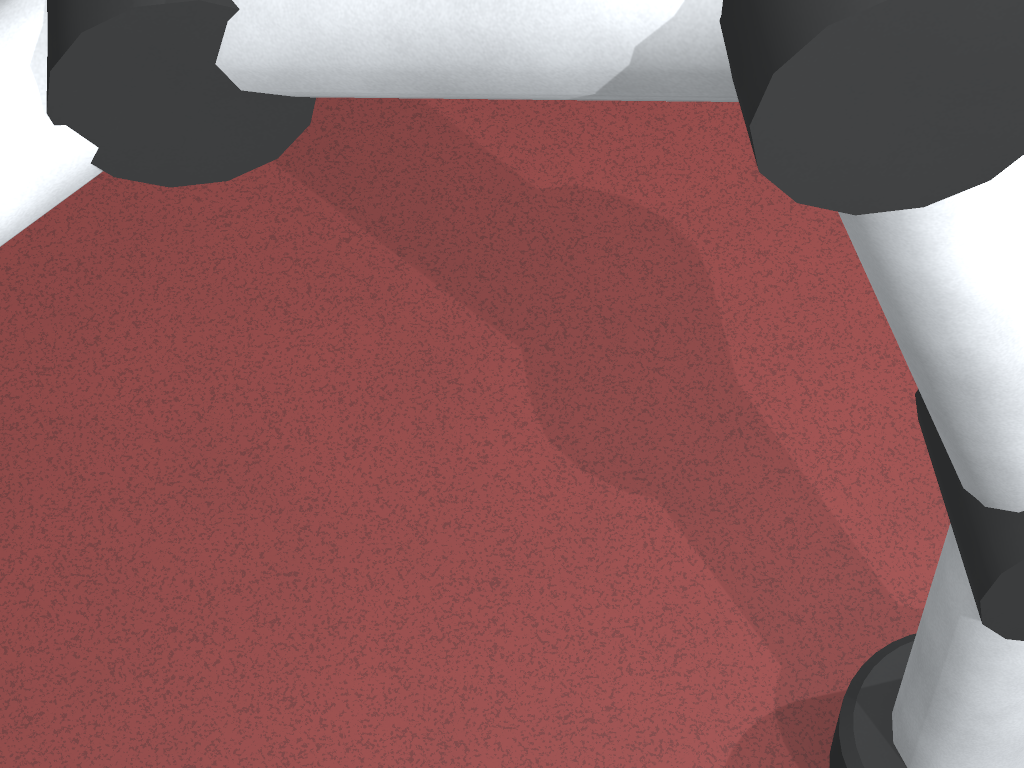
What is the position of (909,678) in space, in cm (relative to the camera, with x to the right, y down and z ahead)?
(11.9, 8.8, 65.0)

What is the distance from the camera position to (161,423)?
790 mm

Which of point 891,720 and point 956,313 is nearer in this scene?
point 956,313

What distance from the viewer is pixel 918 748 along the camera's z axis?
65.8cm

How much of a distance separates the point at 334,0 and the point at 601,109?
447 millimetres

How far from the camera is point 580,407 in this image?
792 millimetres

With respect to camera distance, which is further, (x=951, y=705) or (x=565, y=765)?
(x=565, y=765)

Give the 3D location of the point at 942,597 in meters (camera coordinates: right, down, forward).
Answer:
(0.119, 0.059, 0.599)

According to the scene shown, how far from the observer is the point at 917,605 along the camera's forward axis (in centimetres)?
74.5

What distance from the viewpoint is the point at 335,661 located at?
28.90 inches

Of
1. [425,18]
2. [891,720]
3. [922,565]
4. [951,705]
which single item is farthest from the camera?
[922,565]

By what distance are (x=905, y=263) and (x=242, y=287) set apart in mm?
426

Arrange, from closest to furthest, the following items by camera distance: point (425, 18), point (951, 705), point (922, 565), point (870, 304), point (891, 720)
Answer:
point (425, 18), point (951, 705), point (891, 720), point (922, 565), point (870, 304)

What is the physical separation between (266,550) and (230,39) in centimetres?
33.3

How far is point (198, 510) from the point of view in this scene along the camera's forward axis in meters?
0.768

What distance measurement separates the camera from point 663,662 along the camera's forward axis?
2.405ft

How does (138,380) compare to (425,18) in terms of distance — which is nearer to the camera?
(425,18)

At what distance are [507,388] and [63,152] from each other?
34.2 cm

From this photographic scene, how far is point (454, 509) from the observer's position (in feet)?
2.520

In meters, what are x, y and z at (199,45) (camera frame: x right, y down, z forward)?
(-0.065, -0.071, 0.455)

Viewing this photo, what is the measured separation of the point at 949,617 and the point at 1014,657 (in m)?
0.020

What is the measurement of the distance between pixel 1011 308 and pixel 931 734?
22.9cm

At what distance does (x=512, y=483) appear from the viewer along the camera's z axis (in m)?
0.774
